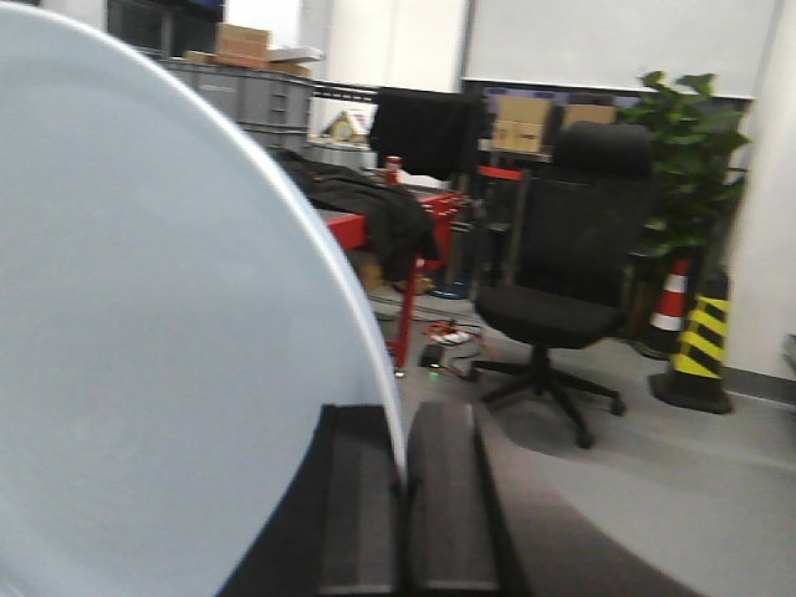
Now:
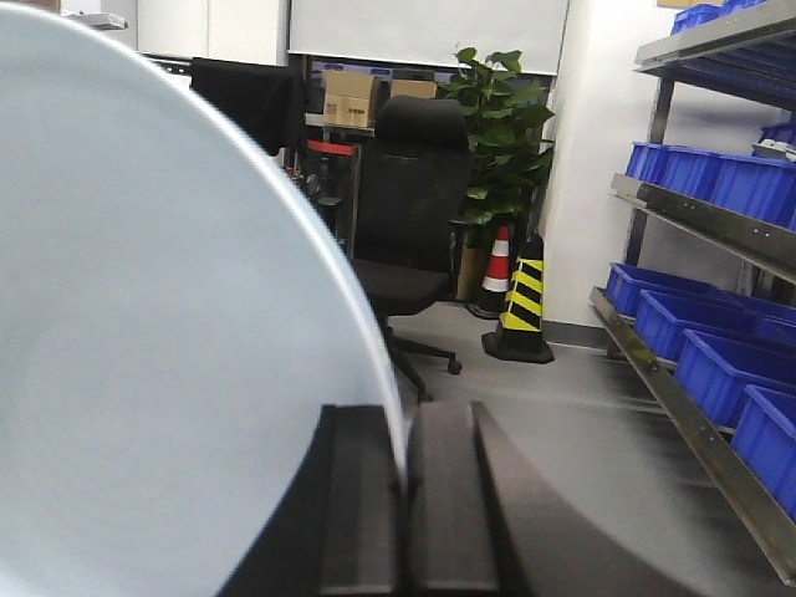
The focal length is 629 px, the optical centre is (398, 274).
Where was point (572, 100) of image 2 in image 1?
[773, 126]
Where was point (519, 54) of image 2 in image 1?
[712, 76]
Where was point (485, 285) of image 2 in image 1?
[655, 322]
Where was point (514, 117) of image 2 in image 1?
[702, 144]
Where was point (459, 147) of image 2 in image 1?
[639, 174]
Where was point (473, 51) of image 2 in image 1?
[659, 74]
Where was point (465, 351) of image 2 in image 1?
[632, 392]
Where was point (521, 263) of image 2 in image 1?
[701, 301]
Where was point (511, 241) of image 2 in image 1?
[690, 277]
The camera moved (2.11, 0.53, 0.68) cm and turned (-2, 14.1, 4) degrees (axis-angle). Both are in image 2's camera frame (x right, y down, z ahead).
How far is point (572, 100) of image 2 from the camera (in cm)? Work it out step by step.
Match in image 1: (773, 126)
Lens distortion: small
Corrected for the turn = (773, 126) rotated by (2, -14.1, -4) degrees = (579, 101)
Shift in x = 579 − 572 = 7 px, too small to triangulate
Estimated depth ≈ 298.4 cm
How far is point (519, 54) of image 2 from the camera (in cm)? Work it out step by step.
Match in image 1: (712, 76)
Lens distortion: small
Corrected for the turn = (712, 76) rotated by (2, -14.1, -4) degrees = (525, 54)
Shift in x = 525 − 519 = 6 px, too small to triangulate
Estimated depth ≈ 324.1 cm
